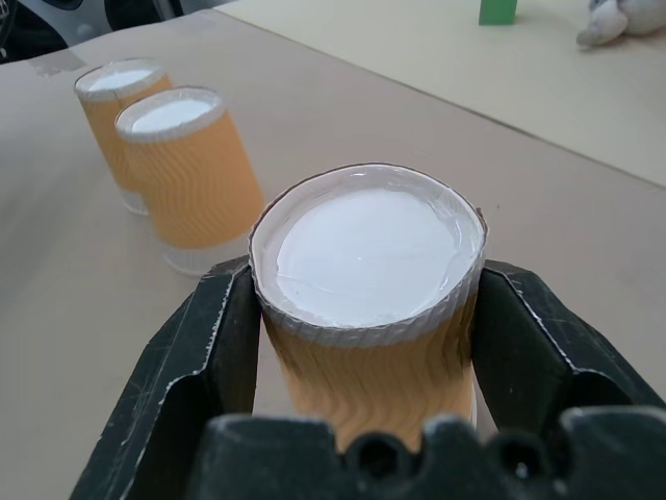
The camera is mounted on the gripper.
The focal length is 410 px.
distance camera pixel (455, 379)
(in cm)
9.1 centimeters

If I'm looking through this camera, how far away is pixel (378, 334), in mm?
77 millimeters

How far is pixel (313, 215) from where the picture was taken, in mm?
107 millimeters

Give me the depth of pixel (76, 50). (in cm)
60.7 centimeters

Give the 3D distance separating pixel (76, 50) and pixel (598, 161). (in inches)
27.4 inches

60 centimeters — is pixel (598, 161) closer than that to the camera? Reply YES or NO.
YES

